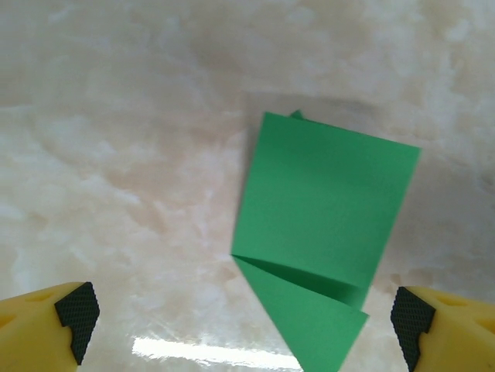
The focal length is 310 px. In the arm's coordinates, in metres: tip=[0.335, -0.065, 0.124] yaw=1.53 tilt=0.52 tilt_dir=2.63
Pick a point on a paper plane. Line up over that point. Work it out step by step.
Paper plane: at (325, 209)
Where the gripper would land: (201, 241)
Gap right in the picture ≈ 0.075 m
Gap up in the picture ≈ 0.022 m
Picture right, in the arm's axes = (cos(yaw), sin(yaw)) = (cos(1.53), sin(1.53)) = (0.041, 0.999)
Picture up, in the arm's axes = (-sin(yaw), cos(yaw)) = (-0.999, 0.041)
Move = gap right × picture right + gap up × picture up = 0.075 × (0.041, 0.999) + 0.022 × (-0.999, 0.041) = (-0.019, 0.076) m
Goal = tip + move = (0.335, -0.065) + (-0.019, 0.076) = (0.316, 0.011) m
Length of the move = √((-0.019)² + 0.076²) = 0.078 m
Lined up to begin with (within 0.02 m)? 0.078 ≥ 0.02, so no
